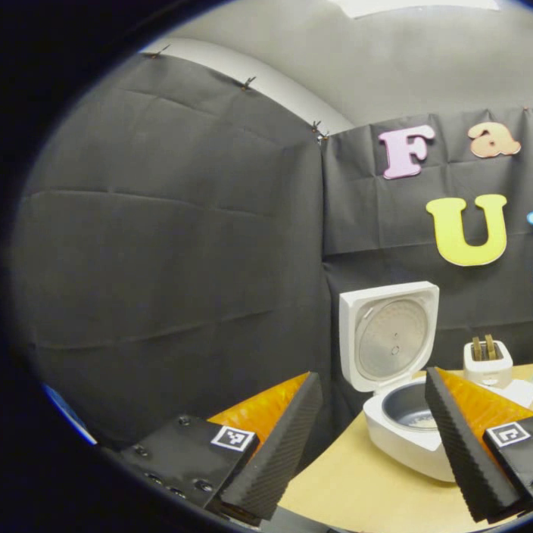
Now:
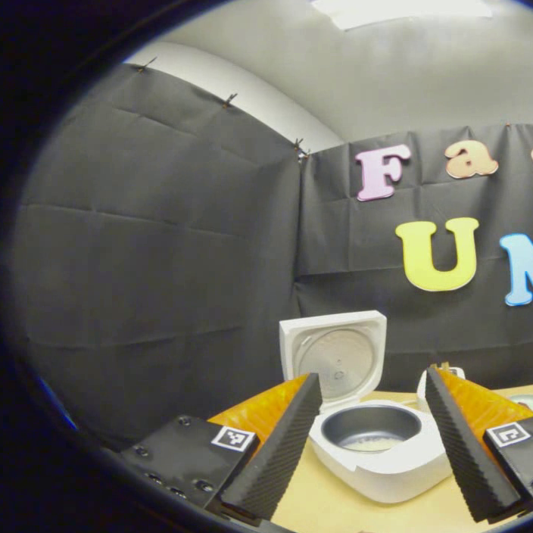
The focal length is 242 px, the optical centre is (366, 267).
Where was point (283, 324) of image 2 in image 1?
[344, 296]
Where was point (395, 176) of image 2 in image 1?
[421, 154]
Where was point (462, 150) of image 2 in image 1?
[484, 131]
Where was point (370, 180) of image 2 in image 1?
[396, 159]
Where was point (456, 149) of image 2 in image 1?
[478, 130]
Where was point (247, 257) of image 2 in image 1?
[276, 237]
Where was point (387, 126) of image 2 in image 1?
[405, 109]
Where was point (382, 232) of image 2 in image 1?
[411, 209]
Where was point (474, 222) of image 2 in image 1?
[502, 199]
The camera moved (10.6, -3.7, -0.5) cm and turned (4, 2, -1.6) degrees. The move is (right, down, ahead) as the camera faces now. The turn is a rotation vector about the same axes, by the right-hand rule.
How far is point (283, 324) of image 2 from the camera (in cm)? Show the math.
Match in image 1: (344, 296)
Lens distortion: too large to triangulate
Depth: about 45.2 cm
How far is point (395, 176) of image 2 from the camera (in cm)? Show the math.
Match in image 1: (421, 154)
Lens distortion: too large to triangulate
Depth: about 113.3 cm
